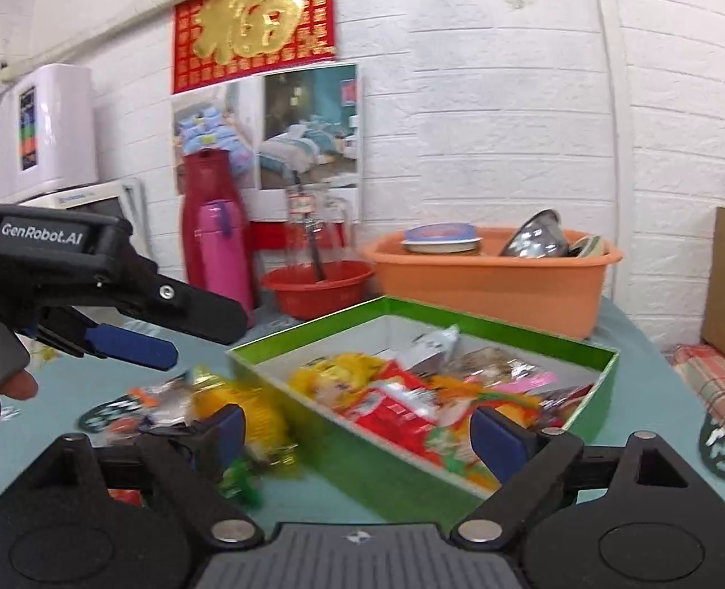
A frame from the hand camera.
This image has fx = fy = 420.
Question: Range to the green box located at [472, 329], in centimetres?
Answer: approximately 40.8 centimetres

Question: Depth of the teal table located at [637, 339] from the viewer, in centimetres?
Answer: approximately 46.0 centimetres

Question: What depth would a depth sensor at the camera report for the red wall poster located at [255, 16], in centimetres?
Answer: approximately 65.2 centimetres

Question: Depth to the point at [413, 494], please. In centimetres, please.
Answer: approximately 20.9 centimetres

Question: What depth would a depth sensor at the camera report for the point at [346, 225], in centimetres?
Answer: approximately 67.4 centimetres

